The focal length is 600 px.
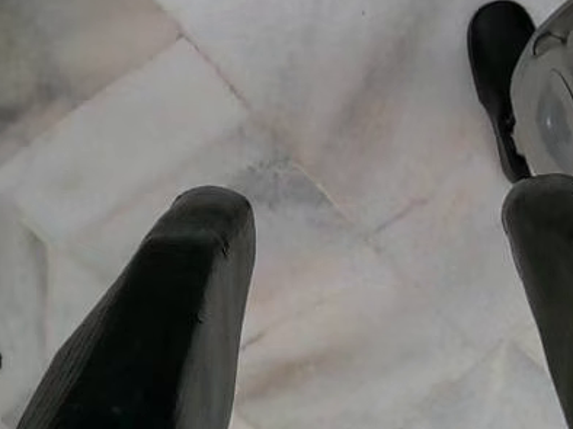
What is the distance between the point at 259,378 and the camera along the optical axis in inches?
29.18

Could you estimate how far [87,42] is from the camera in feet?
2.189

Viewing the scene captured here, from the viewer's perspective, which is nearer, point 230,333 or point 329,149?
point 230,333

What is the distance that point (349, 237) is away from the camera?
0.666 meters

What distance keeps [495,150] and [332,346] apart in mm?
296

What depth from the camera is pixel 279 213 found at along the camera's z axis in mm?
676

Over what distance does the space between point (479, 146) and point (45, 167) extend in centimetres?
49.9

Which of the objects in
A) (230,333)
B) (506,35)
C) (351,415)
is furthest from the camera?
(351,415)

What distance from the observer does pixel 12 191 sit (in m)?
0.741

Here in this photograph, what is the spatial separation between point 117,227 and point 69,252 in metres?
0.073

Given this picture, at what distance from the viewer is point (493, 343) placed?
0.670 m

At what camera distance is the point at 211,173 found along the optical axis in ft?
2.227

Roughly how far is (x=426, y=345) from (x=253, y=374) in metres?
0.213

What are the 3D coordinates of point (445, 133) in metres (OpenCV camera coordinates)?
(0.169, -0.086, 0.611)

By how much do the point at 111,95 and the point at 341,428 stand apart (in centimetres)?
47.9

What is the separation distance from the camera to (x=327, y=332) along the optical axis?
2.312 ft

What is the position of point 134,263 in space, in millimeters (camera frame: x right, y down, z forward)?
(-19, 6, 76)

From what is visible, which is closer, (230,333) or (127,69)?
(230,333)

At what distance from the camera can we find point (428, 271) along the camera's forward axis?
663mm

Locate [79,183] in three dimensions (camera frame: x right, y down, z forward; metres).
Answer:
(-0.241, -0.037, 0.718)

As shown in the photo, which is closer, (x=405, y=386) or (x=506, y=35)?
(x=506, y=35)

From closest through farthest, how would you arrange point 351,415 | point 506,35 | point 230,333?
1. point 230,333
2. point 506,35
3. point 351,415

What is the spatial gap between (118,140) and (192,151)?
8.8cm
